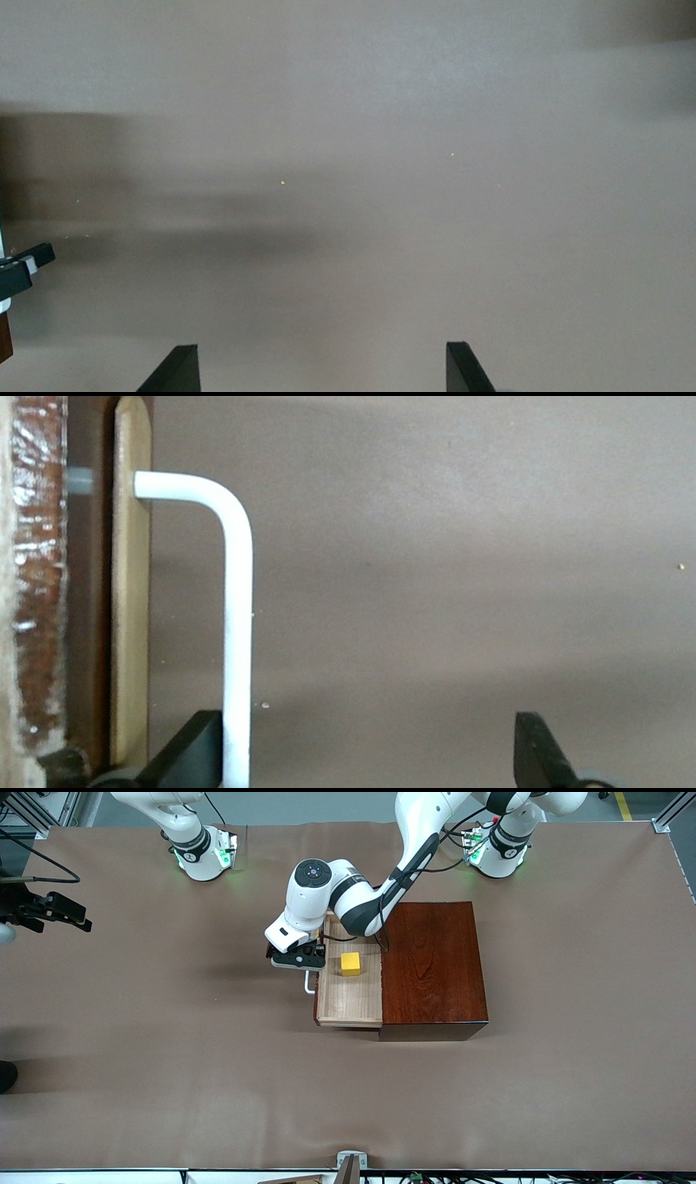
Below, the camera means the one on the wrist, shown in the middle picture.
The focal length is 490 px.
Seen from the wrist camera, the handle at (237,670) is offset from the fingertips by 3.5 centimeters left.
